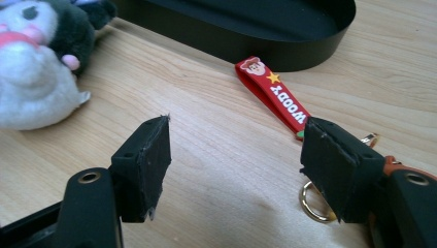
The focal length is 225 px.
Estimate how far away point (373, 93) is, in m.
0.180
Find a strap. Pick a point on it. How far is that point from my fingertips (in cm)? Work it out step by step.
Where the fingertips would meet: pixel (235, 137), depth ≈ 11.2 cm
Strap: pixel (276, 95), depth ≈ 15.7 cm
Ahead = object depth - fingertip depth = 15.7 - 11.2 = 4.5 cm
Right of the fingertips ≈ 3.2 cm
Down from the fingertips ≈ -2.6 cm
Total distance = sqrt(ahead^2 + right^2 + down^2) = sqrt(4.5^2 + 3.2^2 + (-2.6)^2) = 6.1 cm
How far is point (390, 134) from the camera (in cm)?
15.7
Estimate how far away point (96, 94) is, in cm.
16.4
